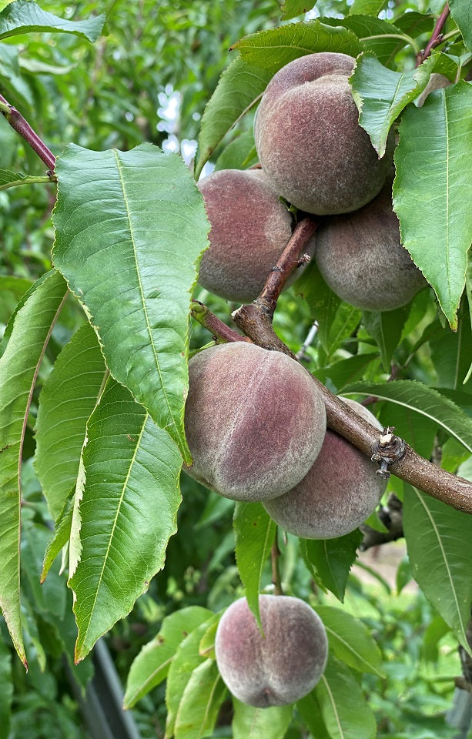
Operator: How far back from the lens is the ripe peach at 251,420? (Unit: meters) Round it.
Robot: Roughly 0.40 meters
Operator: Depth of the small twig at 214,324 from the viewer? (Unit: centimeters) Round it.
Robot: Roughly 44 centimeters
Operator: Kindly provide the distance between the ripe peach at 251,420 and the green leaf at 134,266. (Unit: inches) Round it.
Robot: Roughly 3 inches
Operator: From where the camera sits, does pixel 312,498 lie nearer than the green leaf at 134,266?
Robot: No
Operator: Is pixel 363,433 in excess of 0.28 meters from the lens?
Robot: Yes
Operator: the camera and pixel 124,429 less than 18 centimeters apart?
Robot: No
